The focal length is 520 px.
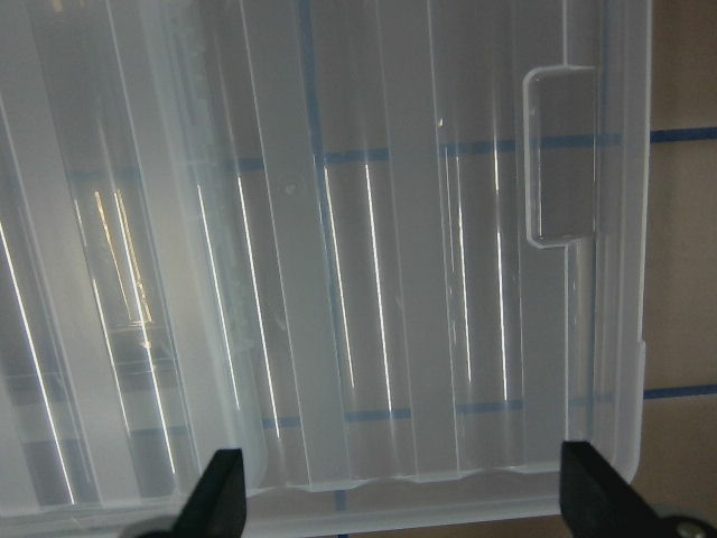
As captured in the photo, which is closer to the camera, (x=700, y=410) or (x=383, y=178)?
(x=383, y=178)

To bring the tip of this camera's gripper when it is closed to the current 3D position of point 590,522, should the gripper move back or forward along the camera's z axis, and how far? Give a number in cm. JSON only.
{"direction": "back", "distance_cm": 3.4}

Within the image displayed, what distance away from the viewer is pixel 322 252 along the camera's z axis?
1.476ft

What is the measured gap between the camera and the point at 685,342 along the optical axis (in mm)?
483

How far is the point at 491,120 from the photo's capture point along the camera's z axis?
1.398 feet

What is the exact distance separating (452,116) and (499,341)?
205mm

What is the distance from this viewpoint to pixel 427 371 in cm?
48.3

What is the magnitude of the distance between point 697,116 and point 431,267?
25.2 centimetres

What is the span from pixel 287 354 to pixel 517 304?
0.696 feet

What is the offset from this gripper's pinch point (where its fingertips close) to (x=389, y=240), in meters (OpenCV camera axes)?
(0.013, -0.084, 0.289)

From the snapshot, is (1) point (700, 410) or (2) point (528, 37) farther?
(1) point (700, 410)

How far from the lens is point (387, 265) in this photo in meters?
0.455

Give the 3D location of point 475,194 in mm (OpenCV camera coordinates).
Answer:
(98, -65, 441)

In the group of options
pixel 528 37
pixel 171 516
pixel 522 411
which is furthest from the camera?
pixel 522 411

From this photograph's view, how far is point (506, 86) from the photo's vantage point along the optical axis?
1.378 feet

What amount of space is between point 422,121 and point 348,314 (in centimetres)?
17.7

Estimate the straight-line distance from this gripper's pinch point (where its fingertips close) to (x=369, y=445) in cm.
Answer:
35.7

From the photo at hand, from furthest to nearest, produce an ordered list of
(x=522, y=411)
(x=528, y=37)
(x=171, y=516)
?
(x=522, y=411), (x=171, y=516), (x=528, y=37)

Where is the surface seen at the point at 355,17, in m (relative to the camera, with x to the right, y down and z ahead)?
(-0.003, -0.196, 0.403)

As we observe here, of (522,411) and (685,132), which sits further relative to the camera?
(522,411)

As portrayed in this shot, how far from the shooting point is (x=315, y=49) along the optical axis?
0.408 meters

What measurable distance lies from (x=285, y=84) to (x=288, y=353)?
23.1cm

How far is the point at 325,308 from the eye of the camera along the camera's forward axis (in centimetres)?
46.3

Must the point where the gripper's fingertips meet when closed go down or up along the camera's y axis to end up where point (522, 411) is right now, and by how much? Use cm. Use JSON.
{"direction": "down", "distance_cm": 7.7}

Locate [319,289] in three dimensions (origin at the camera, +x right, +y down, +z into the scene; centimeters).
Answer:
(-3.5, 1.7, 45.8)

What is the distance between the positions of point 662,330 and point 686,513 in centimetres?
21.3

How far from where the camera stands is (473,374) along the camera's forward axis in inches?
19.09
